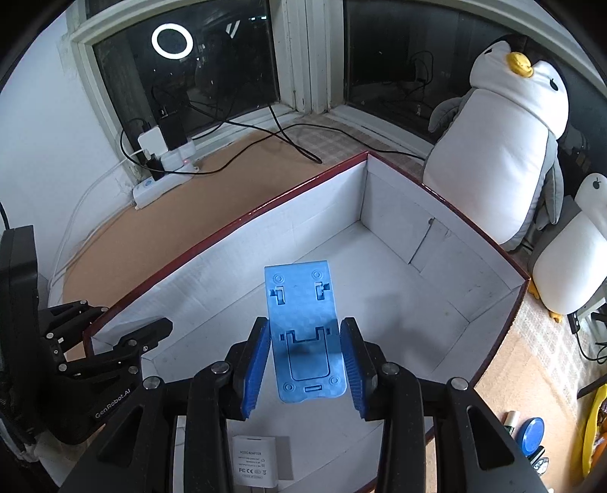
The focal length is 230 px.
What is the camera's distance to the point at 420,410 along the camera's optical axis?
0.05 m

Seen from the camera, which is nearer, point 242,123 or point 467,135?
point 467,135

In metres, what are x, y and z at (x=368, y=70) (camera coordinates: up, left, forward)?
(0.432, -0.143, 0.377)

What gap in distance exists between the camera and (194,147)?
0.36 metres

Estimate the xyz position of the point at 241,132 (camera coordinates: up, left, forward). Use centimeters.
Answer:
(28.3, 13.7, 43.5)

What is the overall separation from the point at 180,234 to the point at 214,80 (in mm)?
342

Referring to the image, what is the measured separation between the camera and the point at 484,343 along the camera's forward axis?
0.12 m

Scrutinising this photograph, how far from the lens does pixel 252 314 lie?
0.750ft

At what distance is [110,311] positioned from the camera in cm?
12.9

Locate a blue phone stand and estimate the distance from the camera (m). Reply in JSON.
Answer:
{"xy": [304, 330], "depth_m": 0.118}

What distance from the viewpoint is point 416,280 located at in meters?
0.24

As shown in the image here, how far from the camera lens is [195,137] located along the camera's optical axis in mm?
401

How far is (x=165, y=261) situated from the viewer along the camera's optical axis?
0.27m

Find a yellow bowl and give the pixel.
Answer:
[594, 429]

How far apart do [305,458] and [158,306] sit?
0.591ft

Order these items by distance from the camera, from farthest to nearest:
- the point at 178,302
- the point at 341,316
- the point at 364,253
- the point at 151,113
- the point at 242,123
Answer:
the point at 242,123
the point at 151,113
the point at 364,253
the point at 341,316
the point at 178,302

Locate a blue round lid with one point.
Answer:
(531, 436)

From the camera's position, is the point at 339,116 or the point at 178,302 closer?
the point at 178,302

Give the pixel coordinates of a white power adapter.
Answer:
[254,467]

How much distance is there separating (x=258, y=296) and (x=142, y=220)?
0.27m

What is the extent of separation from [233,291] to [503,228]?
0.32 meters
